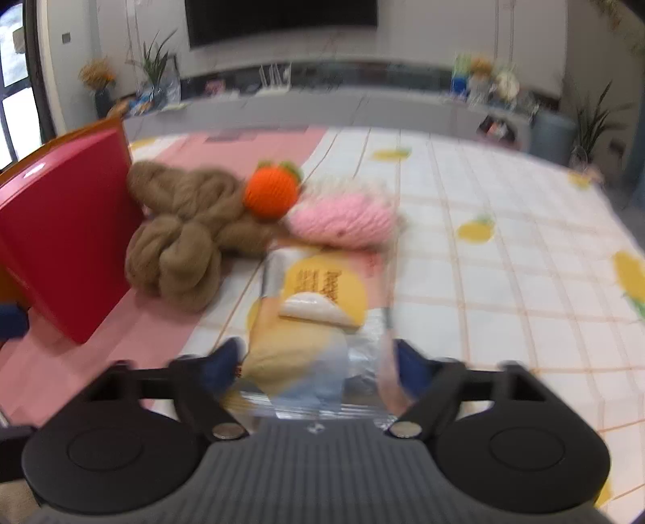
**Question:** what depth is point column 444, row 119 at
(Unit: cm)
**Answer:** 132

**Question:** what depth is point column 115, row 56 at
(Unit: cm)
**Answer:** 153

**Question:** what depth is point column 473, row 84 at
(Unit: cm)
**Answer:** 125

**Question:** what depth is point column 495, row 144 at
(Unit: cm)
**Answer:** 103

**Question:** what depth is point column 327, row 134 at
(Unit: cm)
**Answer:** 44

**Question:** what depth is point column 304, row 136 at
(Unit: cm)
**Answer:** 44

